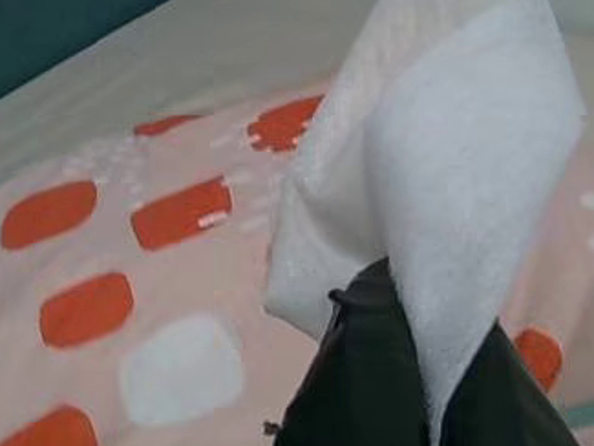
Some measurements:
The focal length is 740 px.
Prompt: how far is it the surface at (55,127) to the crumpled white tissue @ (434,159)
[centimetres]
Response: roughly 83.0 cm

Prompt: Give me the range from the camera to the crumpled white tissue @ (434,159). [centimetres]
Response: roughly 8.3 cm

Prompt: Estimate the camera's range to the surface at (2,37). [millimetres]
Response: roughly 902 mm

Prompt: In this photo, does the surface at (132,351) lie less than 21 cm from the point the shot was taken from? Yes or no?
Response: no

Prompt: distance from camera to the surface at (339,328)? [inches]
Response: roughly 2.9 in

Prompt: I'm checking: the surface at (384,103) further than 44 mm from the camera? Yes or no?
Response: yes

